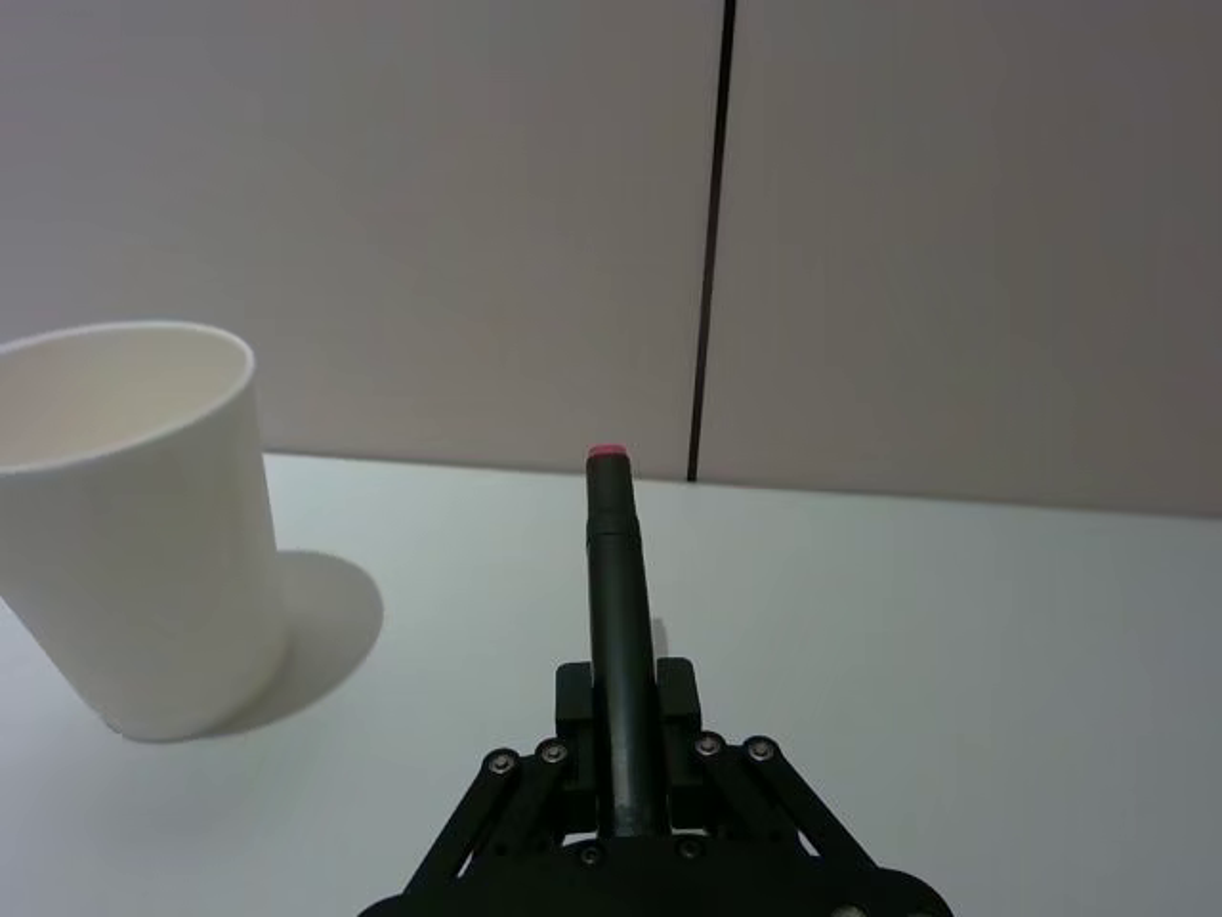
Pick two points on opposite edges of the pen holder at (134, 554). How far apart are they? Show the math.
True span ≈ 14.0 cm
Opposite edges: (109, 326), (158, 739)
Span in pixels = sqrt((158 - 109)^2 + (739 - 326)^2) = 416 px
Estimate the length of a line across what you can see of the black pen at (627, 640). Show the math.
True span ≈ 1.3 cm
Opposite edges: (590, 642), (651, 639)
Span in pixels = sqrt((651 - 590)^2 + (642 - 639)^2) = 61 px
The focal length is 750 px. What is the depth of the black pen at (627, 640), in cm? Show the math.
Distance = focal length * true span / span in pixels = 750 * 1.3 / 61 = 16.0 cm
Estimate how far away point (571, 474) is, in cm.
37.8
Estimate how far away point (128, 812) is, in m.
0.236
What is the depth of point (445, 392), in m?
0.362
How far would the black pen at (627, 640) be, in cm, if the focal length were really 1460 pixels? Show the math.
Distance = focal length * true span / span in pixels = 1460 * 1.3 / 61 = 31.1 cm
